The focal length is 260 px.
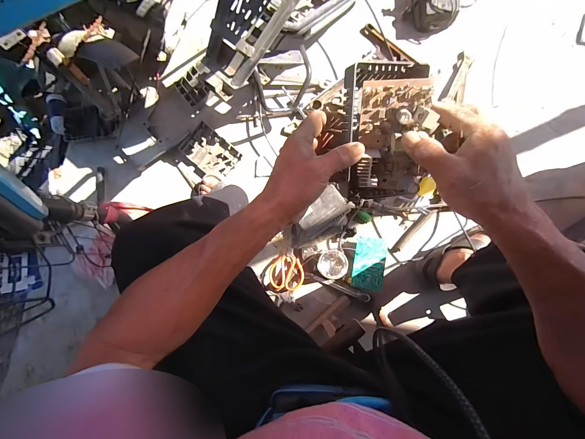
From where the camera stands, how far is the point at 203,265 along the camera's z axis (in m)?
0.282

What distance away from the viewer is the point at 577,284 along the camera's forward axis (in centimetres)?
21.9

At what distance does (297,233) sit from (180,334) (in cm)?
55.3

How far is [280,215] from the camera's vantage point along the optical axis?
280 millimetres

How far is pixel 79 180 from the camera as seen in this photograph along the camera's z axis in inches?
38.05

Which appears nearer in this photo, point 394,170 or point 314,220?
point 394,170

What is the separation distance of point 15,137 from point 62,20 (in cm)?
64.8

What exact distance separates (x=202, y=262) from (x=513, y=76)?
1027 mm

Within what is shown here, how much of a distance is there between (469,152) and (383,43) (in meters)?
0.762

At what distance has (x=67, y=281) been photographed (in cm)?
94.3

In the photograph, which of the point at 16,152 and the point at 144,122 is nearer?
the point at 144,122

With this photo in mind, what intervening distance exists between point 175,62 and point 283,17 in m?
0.589

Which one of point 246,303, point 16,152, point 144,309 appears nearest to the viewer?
point 144,309

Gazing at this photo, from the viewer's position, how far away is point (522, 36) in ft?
2.562

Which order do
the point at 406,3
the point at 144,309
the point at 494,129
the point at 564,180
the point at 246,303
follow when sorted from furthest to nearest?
the point at 406,3 > the point at 564,180 > the point at 246,303 > the point at 144,309 > the point at 494,129

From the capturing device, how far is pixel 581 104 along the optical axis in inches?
29.26

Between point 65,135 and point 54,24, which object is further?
point 65,135

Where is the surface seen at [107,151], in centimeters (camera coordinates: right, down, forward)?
(-67.4, -24.8, 93.7)

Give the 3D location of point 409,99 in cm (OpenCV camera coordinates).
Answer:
(12.6, -12.8, 27.6)

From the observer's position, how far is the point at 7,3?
19.9 centimetres

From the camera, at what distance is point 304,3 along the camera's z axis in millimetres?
735

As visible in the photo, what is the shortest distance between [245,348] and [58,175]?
1121mm

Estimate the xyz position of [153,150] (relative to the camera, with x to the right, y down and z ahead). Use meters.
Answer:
(-0.489, -0.240, 0.902)
